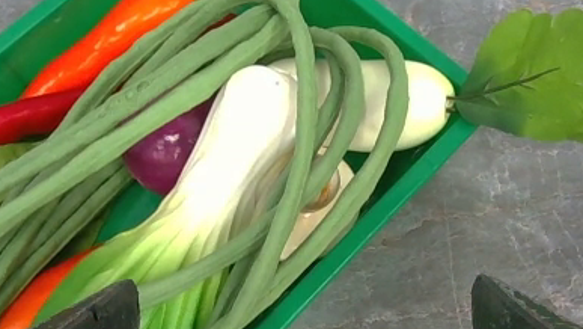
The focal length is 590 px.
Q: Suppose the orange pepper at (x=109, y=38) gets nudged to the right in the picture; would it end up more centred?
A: yes
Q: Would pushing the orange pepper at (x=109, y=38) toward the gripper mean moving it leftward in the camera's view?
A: no
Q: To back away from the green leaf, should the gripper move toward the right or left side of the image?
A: left
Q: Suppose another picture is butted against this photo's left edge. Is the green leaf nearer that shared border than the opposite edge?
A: no
